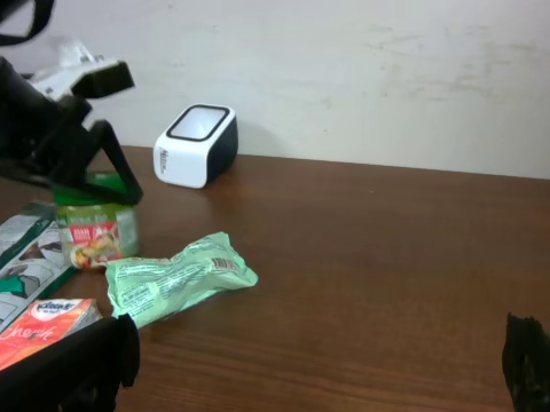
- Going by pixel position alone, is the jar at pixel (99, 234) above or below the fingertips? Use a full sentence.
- The jar at pixel (99, 234) appears above the fingertips in the image.
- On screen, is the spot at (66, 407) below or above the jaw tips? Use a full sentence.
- The spot at (66, 407) appears below the jaw tips in the picture.
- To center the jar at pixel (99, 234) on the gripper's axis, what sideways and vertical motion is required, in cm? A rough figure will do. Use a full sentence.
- Aligning the claw with the jar at pixel (99, 234) in the tool frame takes 20 cm to the left and 9 cm down.
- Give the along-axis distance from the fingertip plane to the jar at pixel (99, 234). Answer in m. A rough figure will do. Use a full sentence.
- In the gripper's forward direction, the gap from the tips to the jar at pixel (99, 234) measures 0.23 m.
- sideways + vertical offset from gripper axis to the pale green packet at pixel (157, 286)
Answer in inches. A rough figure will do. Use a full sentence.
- The alignment correction needed for the pale green packet at pixel (157, 286) in the gripper's frame is 5 in to the left and 4 in down.
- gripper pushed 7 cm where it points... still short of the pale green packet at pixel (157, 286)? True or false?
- true
